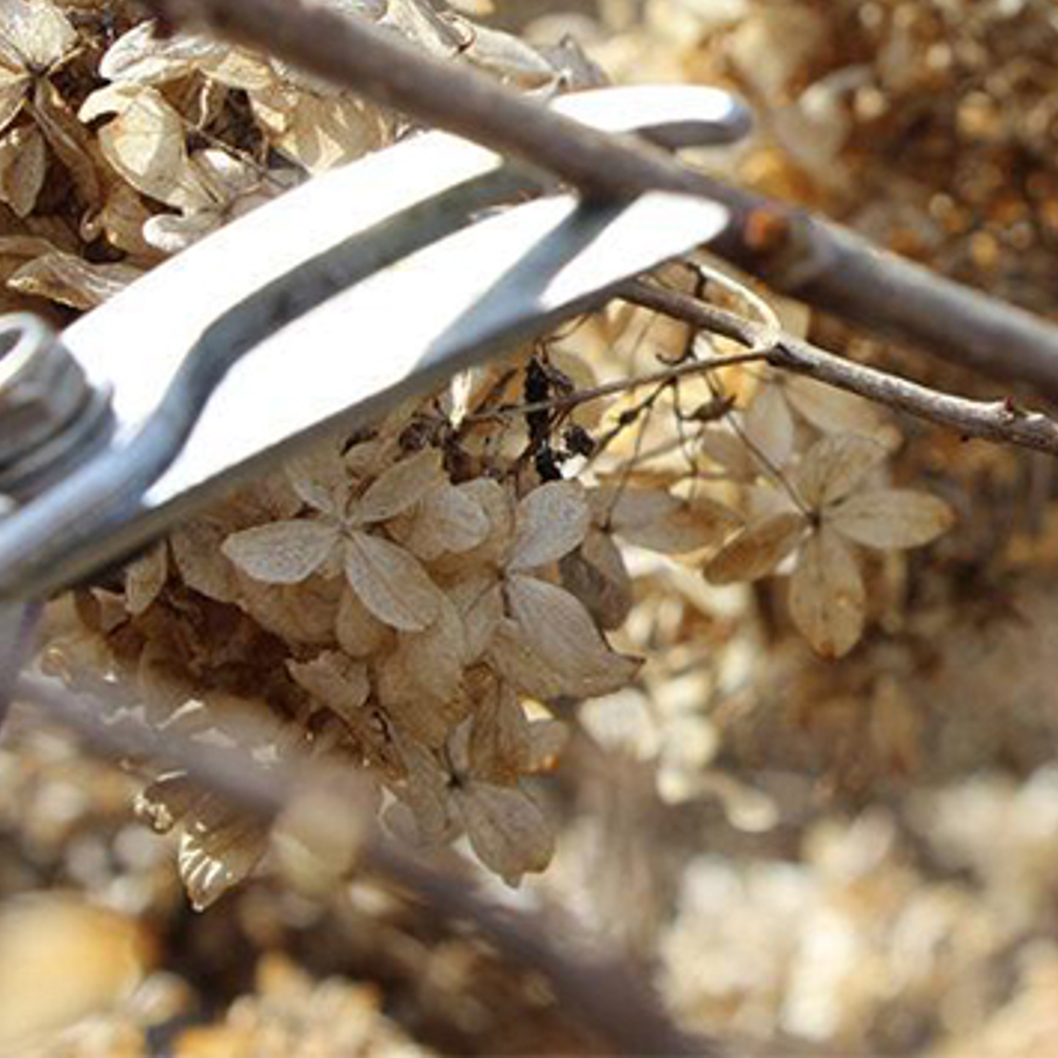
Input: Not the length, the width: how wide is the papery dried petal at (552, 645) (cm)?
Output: 1.0 cm
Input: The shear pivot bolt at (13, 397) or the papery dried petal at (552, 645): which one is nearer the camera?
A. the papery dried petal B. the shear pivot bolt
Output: B
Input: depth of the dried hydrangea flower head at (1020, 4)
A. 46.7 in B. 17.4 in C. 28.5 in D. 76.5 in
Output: B
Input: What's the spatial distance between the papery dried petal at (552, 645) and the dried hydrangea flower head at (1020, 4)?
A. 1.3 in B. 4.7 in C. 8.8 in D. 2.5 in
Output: B
